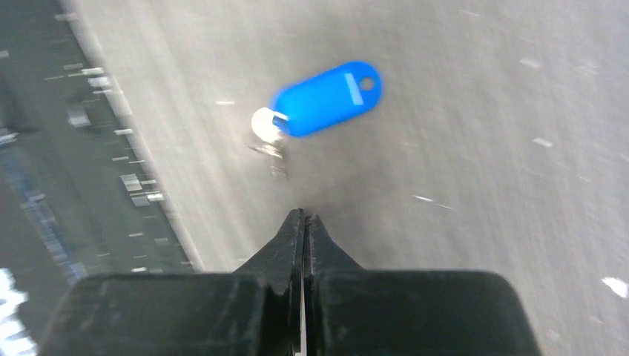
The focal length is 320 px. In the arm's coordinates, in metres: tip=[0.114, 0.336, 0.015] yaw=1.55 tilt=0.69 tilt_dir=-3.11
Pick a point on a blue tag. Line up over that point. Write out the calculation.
Blue tag: pixel (337, 96)
Where the gripper would land: (304, 219)
Offset right in the picture ≈ 0.014 m
Offset up in the picture ≈ 0.055 m
Picture right, in the arm's axes = (cos(yaw), sin(yaw)) = (cos(1.55), sin(1.55)) = (0.021, 1.000)
Picture up, in the arm's axes = (-sin(yaw), cos(yaw)) = (-1.000, 0.021)
Move = offset right × picture right + offset up × picture up = 0.014 × (0.021, 1.000) + 0.055 × (-1.000, 0.021) = (-0.055, 0.015) m
Target = tip + move = (0.114, 0.336) + (-0.055, 0.015) = (0.059, 0.351) m
Distance to move = √((-0.055)² + 0.015²) = 0.057 m
Lined up before the move (within 0.02 m)? 0.057 ≥ 0.02, so no
